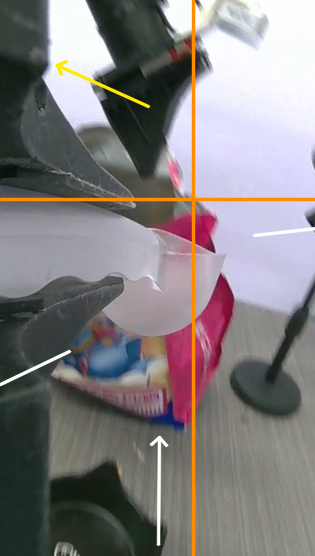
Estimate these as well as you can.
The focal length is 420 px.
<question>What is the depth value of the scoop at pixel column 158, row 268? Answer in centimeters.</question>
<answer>16.6</answer>
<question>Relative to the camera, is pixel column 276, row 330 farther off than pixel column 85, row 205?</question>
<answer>yes</answer>
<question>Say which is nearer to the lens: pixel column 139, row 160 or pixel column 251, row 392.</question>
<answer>pixel column 139, row 160</answer>
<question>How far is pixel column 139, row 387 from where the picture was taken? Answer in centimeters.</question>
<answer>47.0</answer>
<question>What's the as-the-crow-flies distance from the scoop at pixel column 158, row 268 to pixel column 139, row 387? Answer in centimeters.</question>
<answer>32.8</answer>
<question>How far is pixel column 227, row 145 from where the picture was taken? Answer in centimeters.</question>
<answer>79.3</answer>
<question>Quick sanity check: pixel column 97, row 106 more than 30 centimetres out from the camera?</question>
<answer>yes</answer>
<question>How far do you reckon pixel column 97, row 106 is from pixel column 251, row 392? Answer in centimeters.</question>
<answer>58.1</answer>
